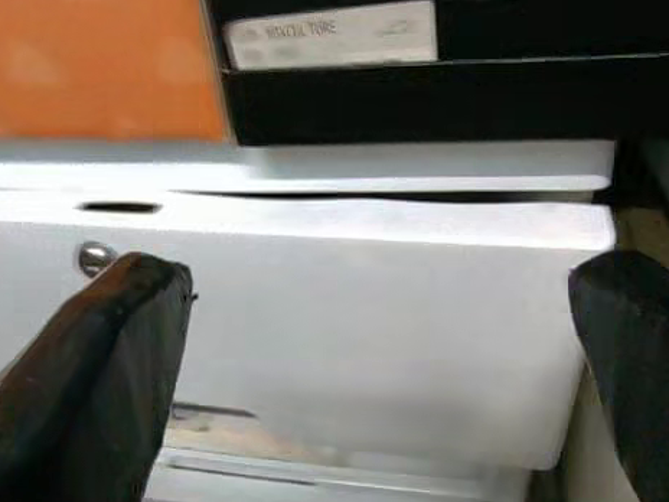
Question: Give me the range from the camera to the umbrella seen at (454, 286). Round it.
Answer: The camera can't see the umbrella from here.

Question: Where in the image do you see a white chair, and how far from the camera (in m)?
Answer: I can't find the white chair in this picture.

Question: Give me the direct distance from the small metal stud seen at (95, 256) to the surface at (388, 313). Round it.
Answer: 0.12 meters

